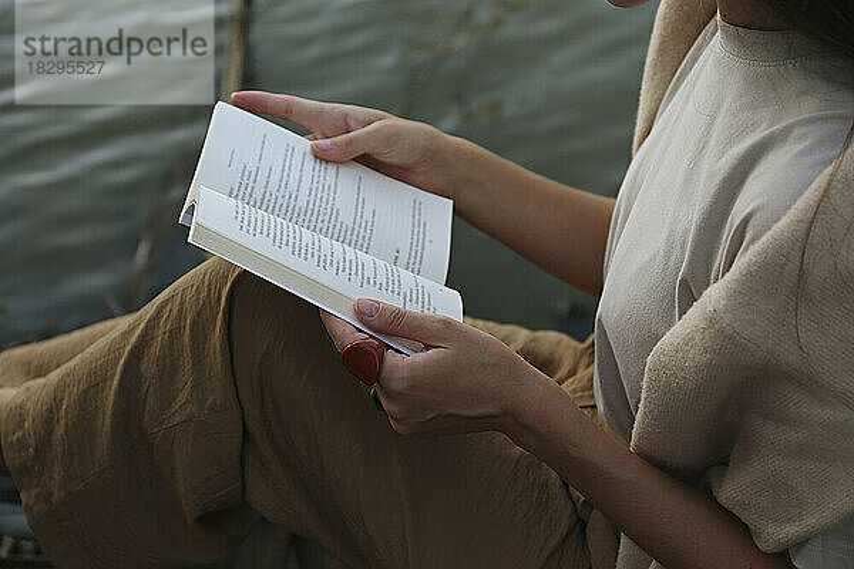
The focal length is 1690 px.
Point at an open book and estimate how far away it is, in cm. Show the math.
Position in the image: (319, 222)
Endpoints: (197, 165), (459, 293)
Apparent size = √((459 − 197)² + (293 − 165)²) = 292 px
True size ≈ 19.7 cm
Distance from the camera = focal length × true size ÷ apparent size = 1690 × 19.7 ÷ 292 = 114.0 cm
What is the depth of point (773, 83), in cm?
102.8
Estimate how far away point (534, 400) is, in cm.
105.5
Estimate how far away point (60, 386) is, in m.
1.208
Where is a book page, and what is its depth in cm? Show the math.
Position in the image: (323, 194)
Endpoints: (207, 140), (449, 248)
Apparent size = √((449 − 207)² + (248 − 140)²) = 265 px
True size ≈ 18.3 cm
Distance from the camera = focal length × true size ÷ apparent size = 1690 × 18.3 ÷ 265 = 116.7 cm
